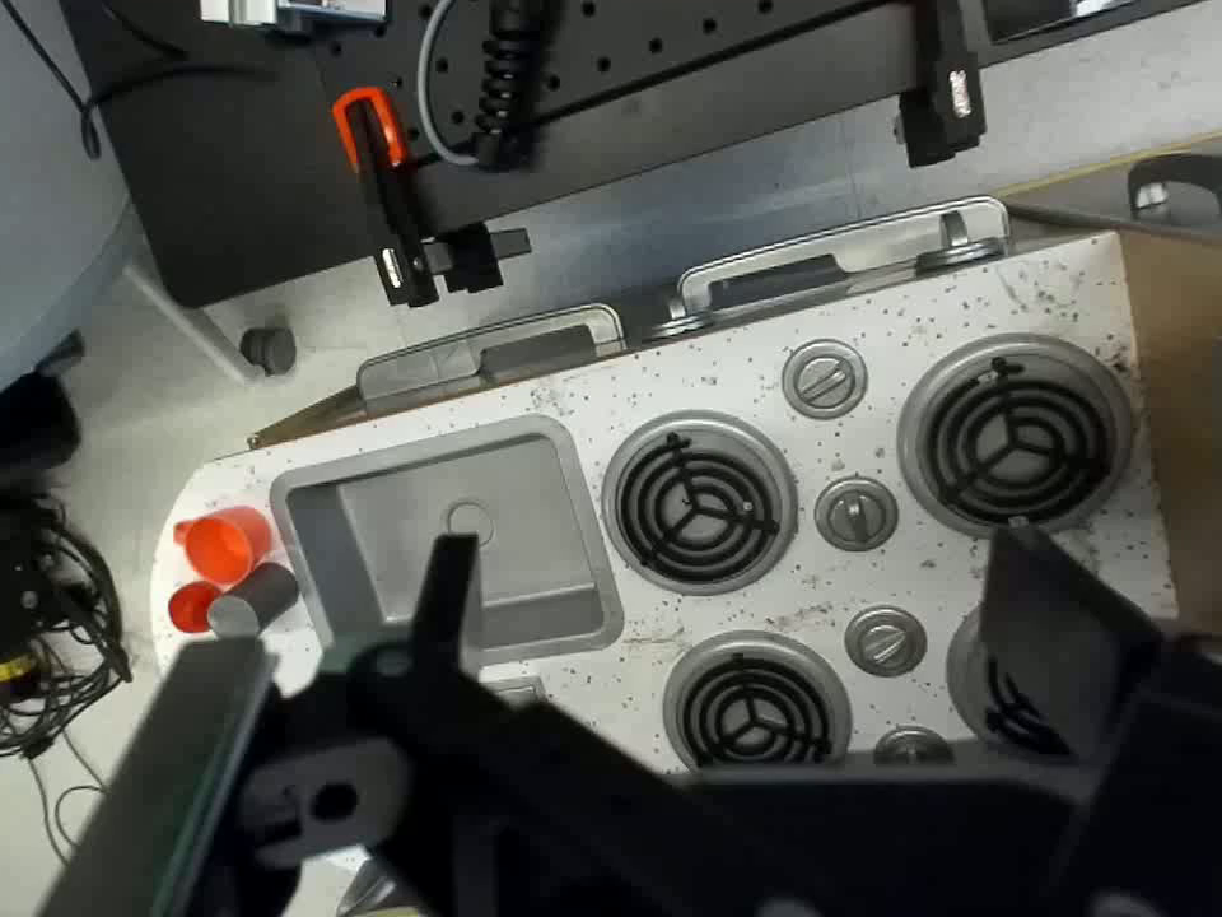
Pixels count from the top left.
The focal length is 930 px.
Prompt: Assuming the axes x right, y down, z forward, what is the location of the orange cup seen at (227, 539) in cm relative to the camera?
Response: (-26.6, 6.1, 70.7)

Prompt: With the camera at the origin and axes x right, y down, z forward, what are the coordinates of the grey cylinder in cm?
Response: (-23.8, 10.3, 69.8)

